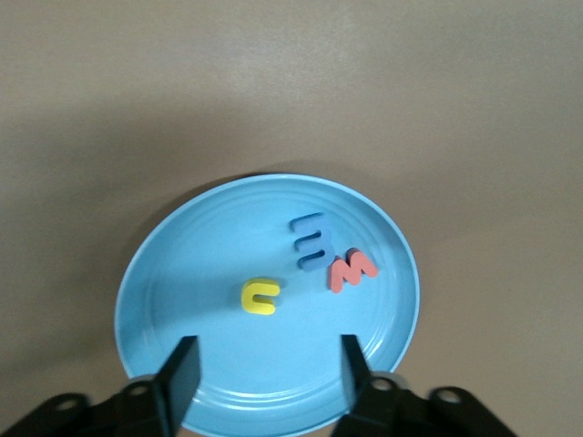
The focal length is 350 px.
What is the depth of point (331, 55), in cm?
20.7
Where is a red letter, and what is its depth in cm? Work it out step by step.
Location: (351, 270)
Edge pixels: (328, 278), (369, 259)
Span in pixels = sqrt((369 - 328)^2 + (278 - 259)^2) = 45 px
Actual span: about 3.1 cm
Depth = focal length * actual span / span in pixels = 350 * 3.1 / 45 = 24.1 cm
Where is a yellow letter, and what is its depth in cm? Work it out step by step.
Location: (257, 292)
Edge pixels: (258, 314), (262, 278)
Span in pixels = sqrt((262 - 258)^2 + (314 - 278)^2) = 36 px
Actual span: about 2.5 cm
Depth = focal length * actual span / span in pixels = 350 * 2.5 / 36 = 24.3 cm
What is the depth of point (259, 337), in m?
0.25
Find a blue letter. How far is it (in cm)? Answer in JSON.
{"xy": [314, 241], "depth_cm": 23.5}
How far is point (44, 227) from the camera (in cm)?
20.5
